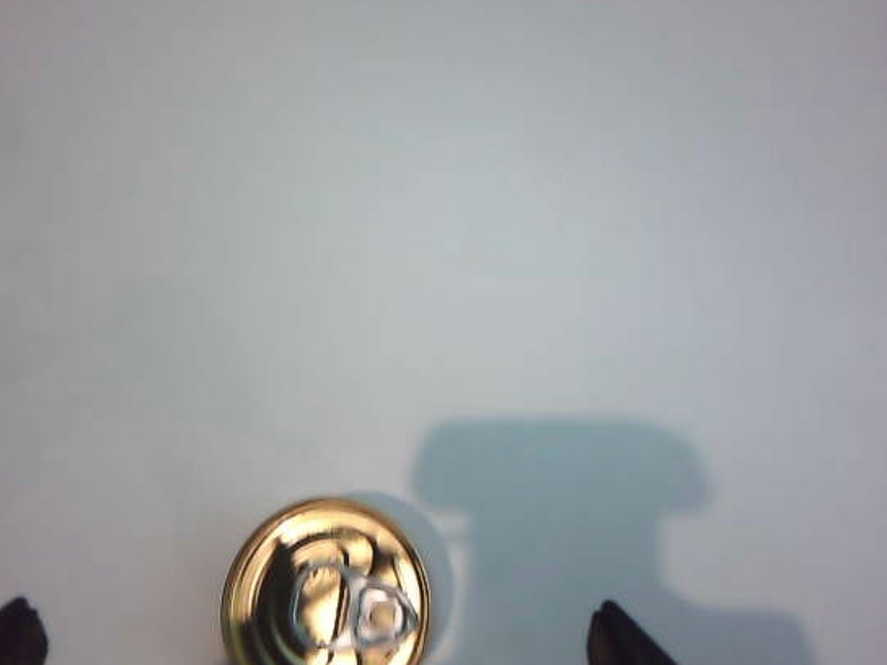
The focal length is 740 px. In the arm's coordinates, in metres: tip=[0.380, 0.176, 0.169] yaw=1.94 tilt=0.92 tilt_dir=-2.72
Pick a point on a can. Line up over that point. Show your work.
Can: at (326, 594)
Spot straight below the gripper: (380, 627)
Error right in the picture ≈ -0.014 m
Error up in the picture ≈ 0.008 m
Picture right, in the arm's axes = (cos(yaw), sin(yaw)) = (cos(1.94), sin(1.94)) = (-0.361, 0.933)
Picture up, in the arm's axes = (-sin(yaw), cos(yaw)) = (-0.933, -0.361)
Move = error right × picture right + error up × picture up = -0.014 × (-0.361, 0.933) + 0.008 × (-0.933, -0.361) = (-0.002, -0.016) m
Target = tip + move = (0.380, 0.176) + (-0.002, -0.016) = (0.378, 0.160) m
Distance to move = √((-0.002)² + (-0.016)²) = 0.016 m
Lined up before moving (within 0.02 m)? 0.016 < 0.02, so yes
